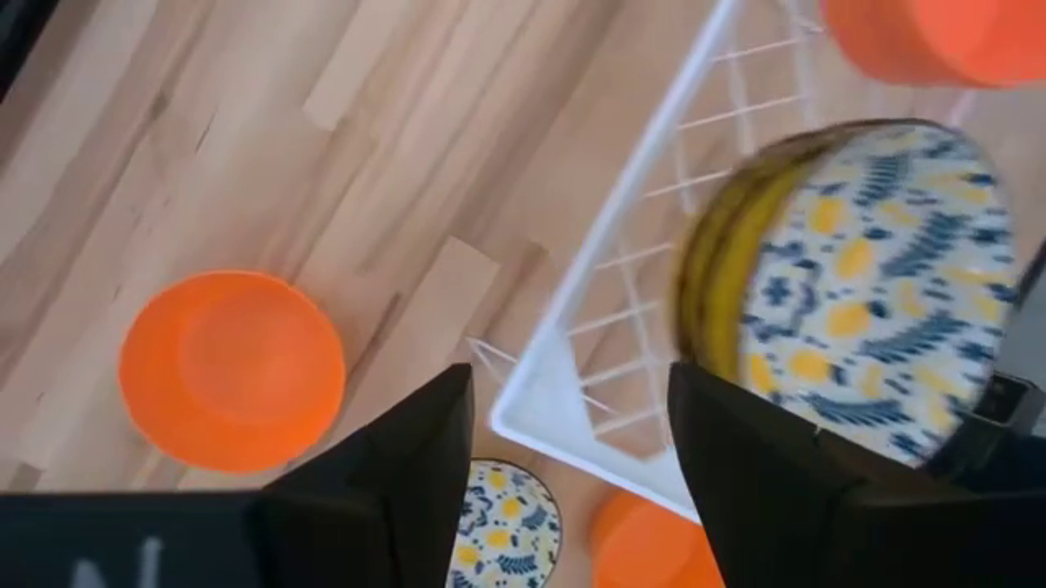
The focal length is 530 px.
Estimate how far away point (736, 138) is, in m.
0.398
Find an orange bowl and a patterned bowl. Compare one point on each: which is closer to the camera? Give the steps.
Orange bowl: pixel (231, 353), depth ≈ 33.6 cm
Patterned bowl: pixel (880, 294), depth ≈ 20.4 cm
Depths: 20.4 < 33.6
Closer: patterned bowl
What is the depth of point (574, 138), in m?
0.370
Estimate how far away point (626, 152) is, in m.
0.380
